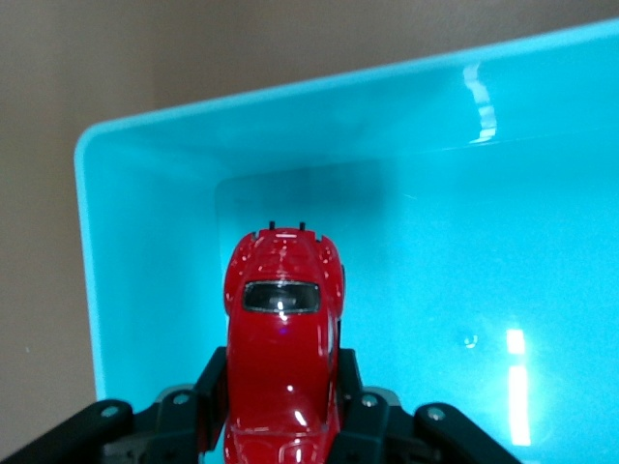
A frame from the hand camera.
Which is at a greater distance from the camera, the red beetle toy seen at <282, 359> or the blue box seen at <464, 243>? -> the blue box
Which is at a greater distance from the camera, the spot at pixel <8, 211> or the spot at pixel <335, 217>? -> the spot at pixel <8, 211>
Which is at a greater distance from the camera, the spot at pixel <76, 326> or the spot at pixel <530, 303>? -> the spot at pixel <76, 326>
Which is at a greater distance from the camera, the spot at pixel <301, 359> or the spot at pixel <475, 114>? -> the spot at pixel <475, 114>
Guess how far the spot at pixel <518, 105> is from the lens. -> 6.4 in
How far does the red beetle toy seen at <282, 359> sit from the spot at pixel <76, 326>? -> 8.7 in
